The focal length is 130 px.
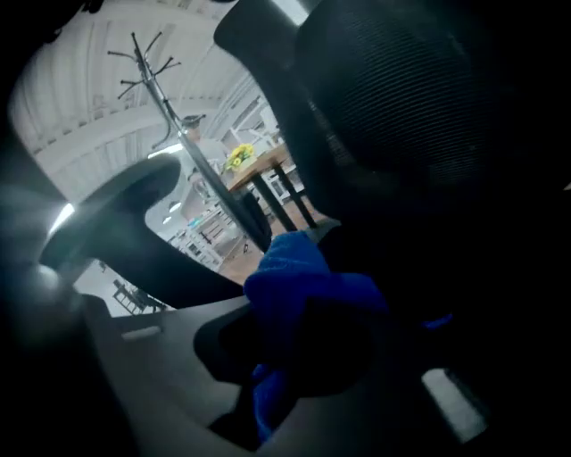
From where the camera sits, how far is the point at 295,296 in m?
0.08

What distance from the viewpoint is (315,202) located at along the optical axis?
217 mm

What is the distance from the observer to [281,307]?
0.08 meters

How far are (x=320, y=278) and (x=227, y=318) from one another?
60 mm

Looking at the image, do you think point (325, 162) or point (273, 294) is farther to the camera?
point (325, 162)

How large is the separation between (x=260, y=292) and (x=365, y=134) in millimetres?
167

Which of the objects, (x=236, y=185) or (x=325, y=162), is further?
(x=236, y=185)

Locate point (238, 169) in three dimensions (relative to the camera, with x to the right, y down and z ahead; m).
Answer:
(-0.255, -0.294, 0.649)

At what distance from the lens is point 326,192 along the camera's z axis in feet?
0.62

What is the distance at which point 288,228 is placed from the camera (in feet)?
3.08

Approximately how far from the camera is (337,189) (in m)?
0.18

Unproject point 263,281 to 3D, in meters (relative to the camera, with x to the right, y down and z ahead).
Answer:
(-0.015, 0.034, 0.078)

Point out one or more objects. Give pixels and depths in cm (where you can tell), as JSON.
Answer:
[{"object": "backrest", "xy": [401, 115]}, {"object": "cloth", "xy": [302, 286], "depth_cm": 7.9}]

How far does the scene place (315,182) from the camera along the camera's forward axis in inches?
7.28

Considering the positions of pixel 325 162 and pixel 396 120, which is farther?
pixel 325 162

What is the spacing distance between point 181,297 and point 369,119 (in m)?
0.26

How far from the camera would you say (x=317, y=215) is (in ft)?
4.68

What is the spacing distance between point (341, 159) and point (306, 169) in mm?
48
